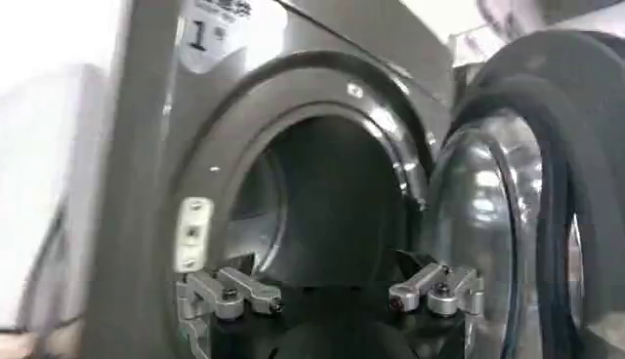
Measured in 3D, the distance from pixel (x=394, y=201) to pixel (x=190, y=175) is sixteen inches.
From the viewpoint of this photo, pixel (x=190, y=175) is fourteen inches away.
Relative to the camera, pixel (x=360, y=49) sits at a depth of twenty-one inches.
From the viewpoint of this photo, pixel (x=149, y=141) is thirteen inches away.
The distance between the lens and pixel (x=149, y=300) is thirteen inches.
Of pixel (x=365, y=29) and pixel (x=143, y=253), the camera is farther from pixel (x=365, y=29).
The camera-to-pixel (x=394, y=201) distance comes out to twenty-five inches.
